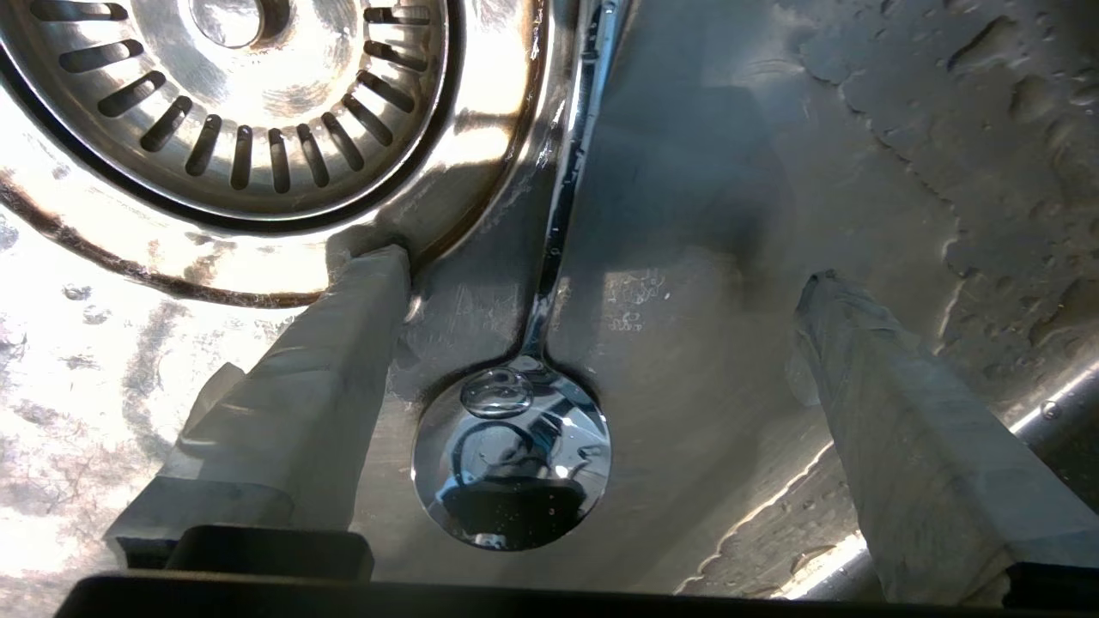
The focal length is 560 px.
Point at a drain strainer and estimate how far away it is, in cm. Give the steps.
Location: (253, 104)
Endpoints: (51, 110), (433, 110)
Apparent span = 433 - 51 = 382 px
Physical span ≈ 7.6 cm
Distance = focal length × physical span / apparent span = 560 × 7.6 / 382 = 11.1 cm
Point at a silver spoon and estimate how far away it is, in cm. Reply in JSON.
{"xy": [513, 439], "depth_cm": 15.0}
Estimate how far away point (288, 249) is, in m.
0.13
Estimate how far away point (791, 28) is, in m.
0.12
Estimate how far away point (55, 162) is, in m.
0.11
